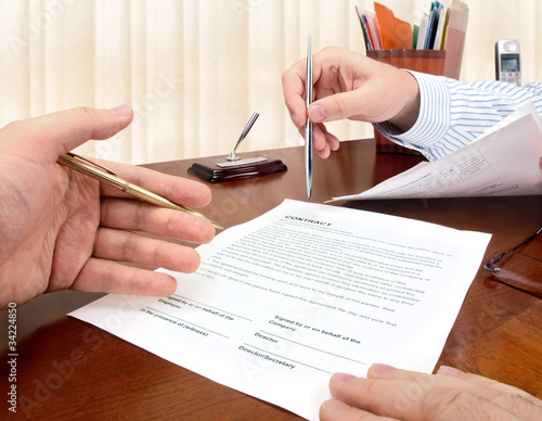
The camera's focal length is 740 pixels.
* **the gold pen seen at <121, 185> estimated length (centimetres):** 12.2
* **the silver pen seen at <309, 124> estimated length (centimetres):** 14.3
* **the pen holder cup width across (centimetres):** 10.2
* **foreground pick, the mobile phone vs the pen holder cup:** pen holder cup
